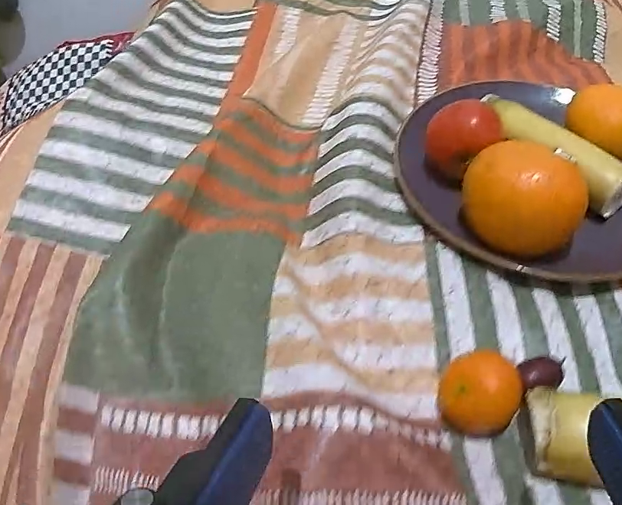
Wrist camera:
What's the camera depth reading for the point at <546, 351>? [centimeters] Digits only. 19.4
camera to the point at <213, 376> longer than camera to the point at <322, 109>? No
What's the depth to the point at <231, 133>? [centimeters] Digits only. 29.9
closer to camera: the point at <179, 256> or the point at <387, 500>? point at <387, 500>
